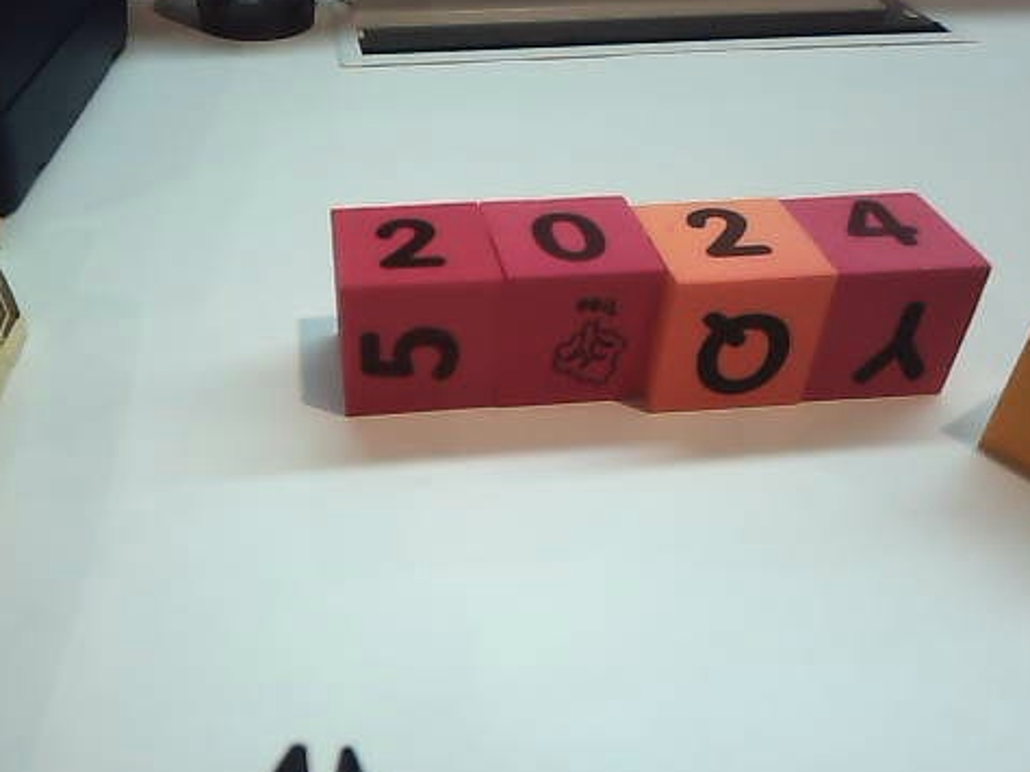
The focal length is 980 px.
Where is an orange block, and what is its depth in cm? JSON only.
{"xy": [751, 280], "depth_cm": 29.9}
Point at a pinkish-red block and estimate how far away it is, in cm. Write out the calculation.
Location: (582, 263)
Endpoints: (570, 197), (585, 401)
Apparent size = √((585 - 570)² + (401 - 197)²) = 205 px
True size ≈ 6.9 cm
Distance = focal length × true size / apparent size = 980 × 6.9 / 205 = 33.0 cm
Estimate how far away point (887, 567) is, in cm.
27.3
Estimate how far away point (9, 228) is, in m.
0.423
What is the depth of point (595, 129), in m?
0.511
